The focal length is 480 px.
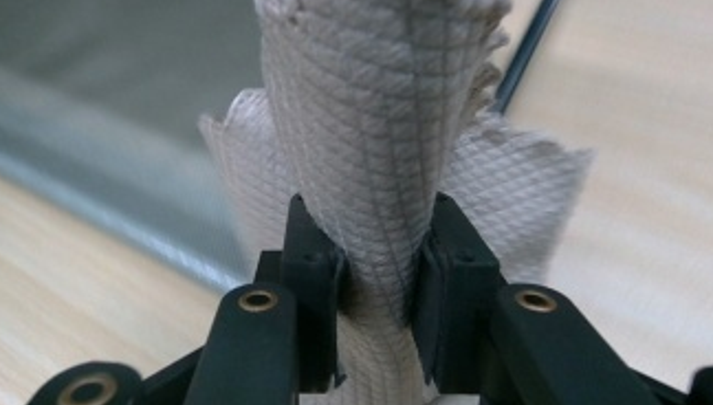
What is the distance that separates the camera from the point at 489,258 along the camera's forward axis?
0.250 feet

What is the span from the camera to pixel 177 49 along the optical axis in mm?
243

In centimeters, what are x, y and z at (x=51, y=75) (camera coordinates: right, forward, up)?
(-15.4, 23.0, 6.4)

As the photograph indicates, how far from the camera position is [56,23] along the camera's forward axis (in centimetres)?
26.0

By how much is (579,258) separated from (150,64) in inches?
8.31

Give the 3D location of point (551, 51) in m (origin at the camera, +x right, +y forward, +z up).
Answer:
(0.094, 0.237, 0.073)

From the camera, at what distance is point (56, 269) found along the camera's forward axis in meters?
0.162

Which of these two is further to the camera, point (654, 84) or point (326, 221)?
point (654, 84)

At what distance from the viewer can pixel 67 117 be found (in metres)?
0.211

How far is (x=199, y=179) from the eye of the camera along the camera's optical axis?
0.189m

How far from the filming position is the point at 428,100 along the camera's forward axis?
6.6 cm

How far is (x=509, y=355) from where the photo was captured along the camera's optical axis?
0.065 m

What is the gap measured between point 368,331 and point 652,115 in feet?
0.595

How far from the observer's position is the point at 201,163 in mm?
194

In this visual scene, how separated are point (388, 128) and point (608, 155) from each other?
15.9 cm

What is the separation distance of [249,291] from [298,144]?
0.079 feet

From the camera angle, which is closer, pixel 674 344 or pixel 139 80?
pixel 674 344

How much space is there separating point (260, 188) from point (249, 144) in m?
0.012

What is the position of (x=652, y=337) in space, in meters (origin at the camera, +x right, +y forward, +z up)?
(0.088, 0.149, -0.040)

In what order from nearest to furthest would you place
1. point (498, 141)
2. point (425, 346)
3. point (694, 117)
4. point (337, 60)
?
point (337, 60) < point (425, 346) < point (498, 141) < point (694, 117)

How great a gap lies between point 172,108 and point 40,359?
0.118 metres

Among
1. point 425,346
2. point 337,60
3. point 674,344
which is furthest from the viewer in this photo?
point 674,344

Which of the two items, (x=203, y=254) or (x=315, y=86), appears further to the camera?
(x=203, y=254)
